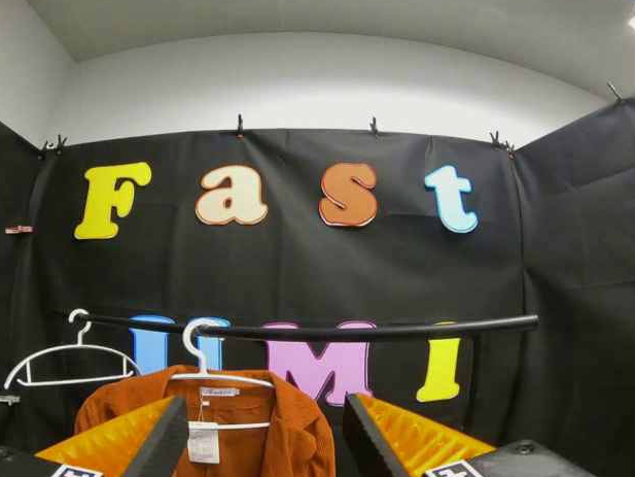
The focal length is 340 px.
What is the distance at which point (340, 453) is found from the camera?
77.9 cm

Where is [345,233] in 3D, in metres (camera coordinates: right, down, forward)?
(0.089, -0.019, 1.037)

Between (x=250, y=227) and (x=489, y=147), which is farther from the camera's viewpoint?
(x=489, y=147)

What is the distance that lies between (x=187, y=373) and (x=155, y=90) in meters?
1.901

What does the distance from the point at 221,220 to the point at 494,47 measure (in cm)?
282.1

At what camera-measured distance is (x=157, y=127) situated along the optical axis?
152.4cm

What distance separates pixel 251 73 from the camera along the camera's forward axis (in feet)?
5.651

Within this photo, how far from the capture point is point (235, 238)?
985mm

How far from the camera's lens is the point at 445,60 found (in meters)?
2.028

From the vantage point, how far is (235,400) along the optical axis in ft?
1.388

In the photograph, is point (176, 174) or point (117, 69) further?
point (117, 69)

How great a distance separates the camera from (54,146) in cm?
98.7

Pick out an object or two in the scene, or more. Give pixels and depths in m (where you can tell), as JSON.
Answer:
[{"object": "black rail", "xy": [343, 334], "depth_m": 0.350}, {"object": "bare white hanger", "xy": [65, 368]}]

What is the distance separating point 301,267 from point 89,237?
0.713 meters

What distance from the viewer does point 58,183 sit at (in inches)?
36.55

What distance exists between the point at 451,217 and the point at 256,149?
73.7 centimetres

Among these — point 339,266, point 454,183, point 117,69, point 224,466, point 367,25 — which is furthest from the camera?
point 367,25

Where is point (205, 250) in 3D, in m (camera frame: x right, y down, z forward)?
(-0.340, 0.042, 0.957)
